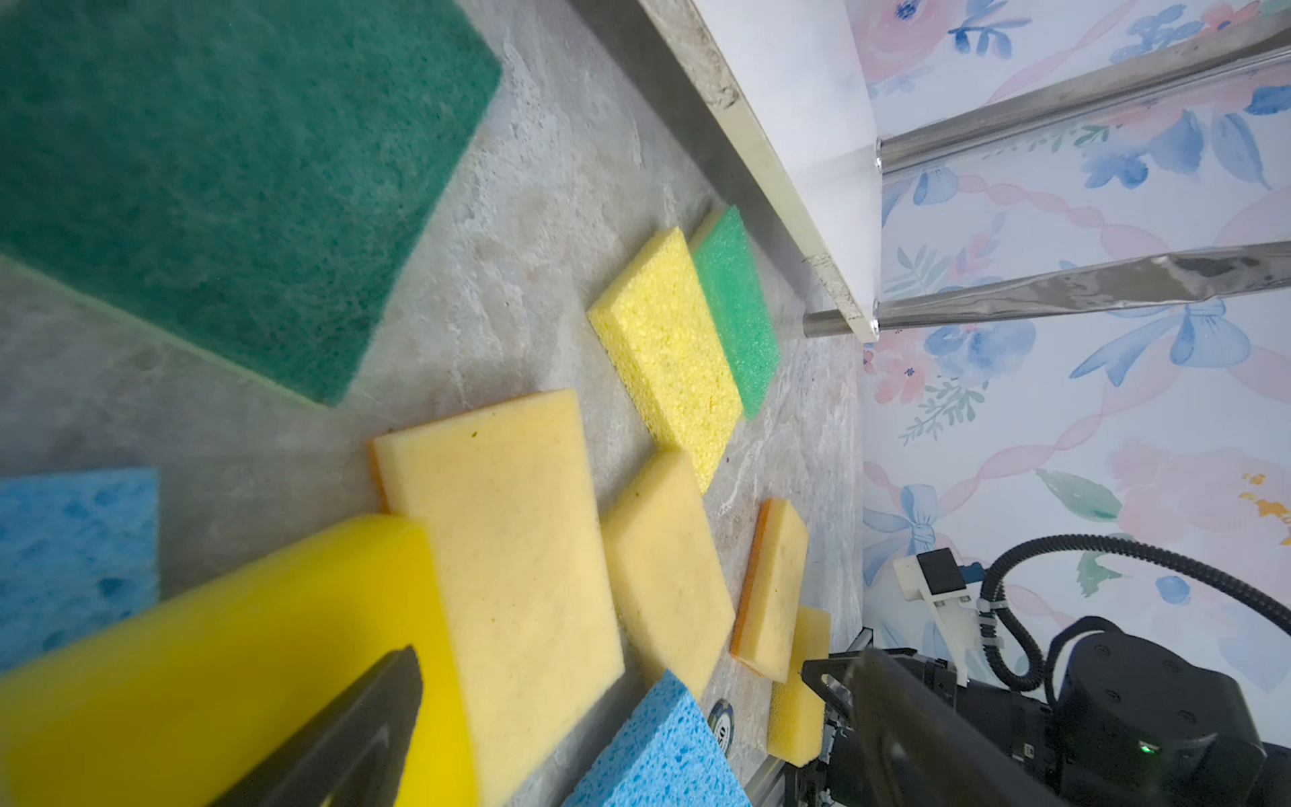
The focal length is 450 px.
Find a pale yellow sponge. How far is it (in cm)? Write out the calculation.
Pixel: (652, 321)
Edges: (631, 262), (710, 482)
Apparent size = √((710 - 631)² + (482 - 262)²) = 234 px
Real size ≈ 12.6 cm
Depth = focal length · real size / apparent size = 450 · 12.6 / 234 = 24.2 cm
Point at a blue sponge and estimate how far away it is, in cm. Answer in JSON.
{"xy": [101, 539], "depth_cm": 8.3}
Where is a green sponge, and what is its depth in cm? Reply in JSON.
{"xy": [235, 144], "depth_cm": 9.4}
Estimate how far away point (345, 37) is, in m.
0.111
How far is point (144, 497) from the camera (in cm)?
8.8
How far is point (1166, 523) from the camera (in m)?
0.551
